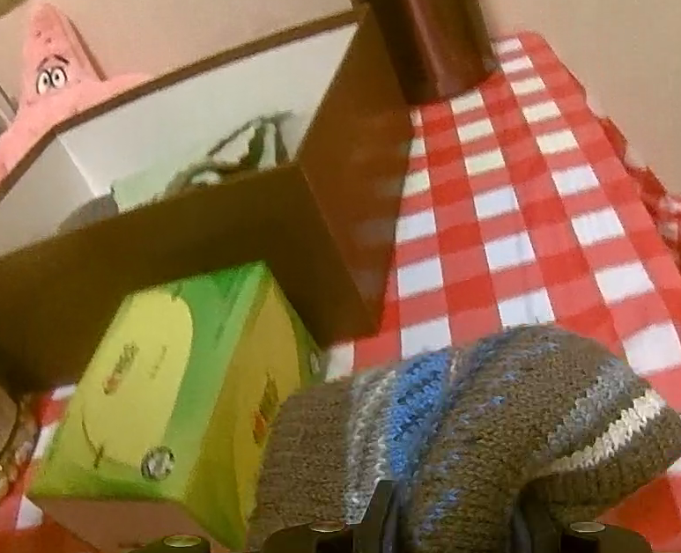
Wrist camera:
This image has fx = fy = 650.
How far back from the lens is the point at x=255, y=253? Tell me briefly.
About 34.3 cm.

Of the point at x=597, y=364 and the point at x=17, y=358, which sits deeper in the scene? Tell me briefly.
The more distant is the point at x=17, y=358.

closest to cam between the point at x=575, y=276 and the point at x=17, y=202? Tell me briefly.
The point at x=575, y=276 is closest.

distance the point at x=255, y=253 and the point at x=625, y=234
Tell me briefly.
Around 20.7 cm.

Could you tell me how far apart the point at x=575, y=276 and the point at x=597, y=364 really are? Tell me briefly.
Approximately 22.0 cm.

Tell me how far into the scene the point at x=625, y=234 sits, measured from the camera. Tell me briefly.
I'd say 35.4 cm.

what is distance between the point at x=17, y=358 and the point at x=17, y=202
Tell me briefly.
About 17.0 cm.

I'd like the distance from the camera to the point at x=431, y=345. Tell me briefly.
That's 35.0 cm.

